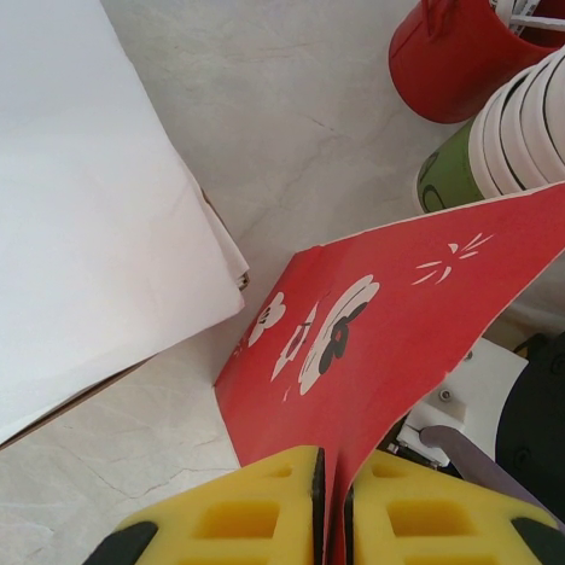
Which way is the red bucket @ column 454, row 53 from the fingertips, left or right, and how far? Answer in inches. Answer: right: 3.1
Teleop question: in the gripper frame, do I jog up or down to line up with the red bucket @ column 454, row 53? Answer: up
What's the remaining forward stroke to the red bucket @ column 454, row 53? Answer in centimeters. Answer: 26.4
